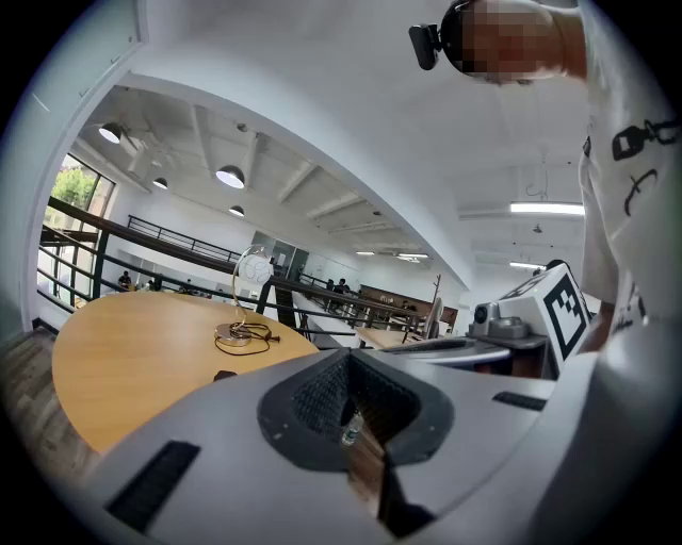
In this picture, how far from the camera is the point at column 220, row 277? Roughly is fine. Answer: I'd say 197in.
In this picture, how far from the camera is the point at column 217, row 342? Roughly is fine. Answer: I'd say 19in.
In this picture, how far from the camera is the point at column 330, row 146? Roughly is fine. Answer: I'd say 51in.
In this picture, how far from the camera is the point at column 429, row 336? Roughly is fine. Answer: I'd say 86in.
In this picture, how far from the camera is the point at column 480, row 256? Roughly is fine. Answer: I'd say 164in.
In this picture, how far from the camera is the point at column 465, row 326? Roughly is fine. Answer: I'd say 171in.
